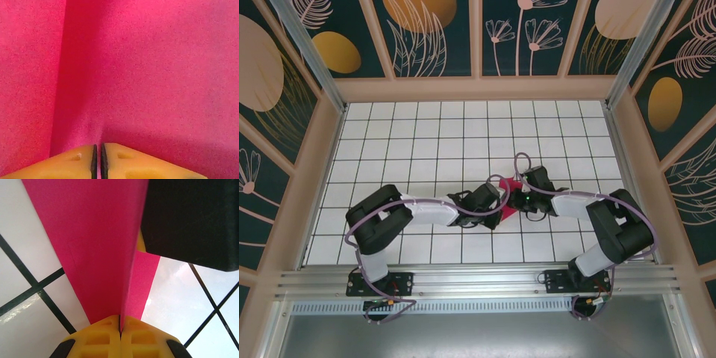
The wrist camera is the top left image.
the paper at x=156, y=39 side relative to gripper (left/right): Right.
